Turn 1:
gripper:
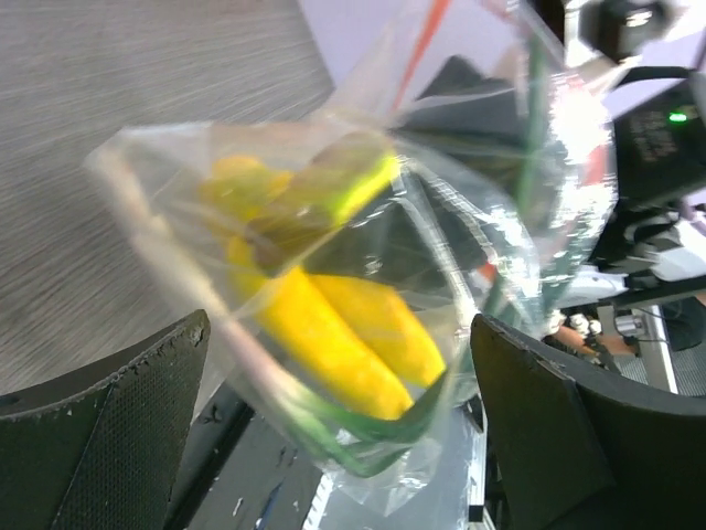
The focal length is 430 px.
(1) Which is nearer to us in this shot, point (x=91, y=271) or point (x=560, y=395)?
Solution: point (x=560, y=395)
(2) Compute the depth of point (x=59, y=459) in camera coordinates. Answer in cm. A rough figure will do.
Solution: 7 centimetres
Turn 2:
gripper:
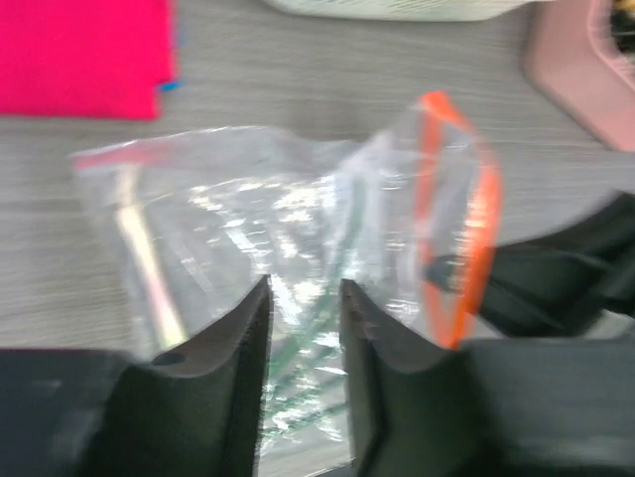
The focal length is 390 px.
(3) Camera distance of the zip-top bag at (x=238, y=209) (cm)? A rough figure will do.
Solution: 29 centimetres
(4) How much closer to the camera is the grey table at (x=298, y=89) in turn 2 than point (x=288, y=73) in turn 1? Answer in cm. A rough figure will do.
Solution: 22 centimetres
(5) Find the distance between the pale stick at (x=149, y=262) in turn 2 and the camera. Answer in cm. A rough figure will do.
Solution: 27 centimetres
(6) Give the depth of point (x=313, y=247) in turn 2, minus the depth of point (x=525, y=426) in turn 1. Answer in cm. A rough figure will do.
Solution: 22 centimetres
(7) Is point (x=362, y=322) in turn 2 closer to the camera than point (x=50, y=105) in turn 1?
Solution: yes
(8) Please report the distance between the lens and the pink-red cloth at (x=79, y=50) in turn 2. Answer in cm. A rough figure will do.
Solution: 23 centimetres
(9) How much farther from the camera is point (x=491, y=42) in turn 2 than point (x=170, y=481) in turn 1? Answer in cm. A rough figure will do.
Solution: 32 centimetres
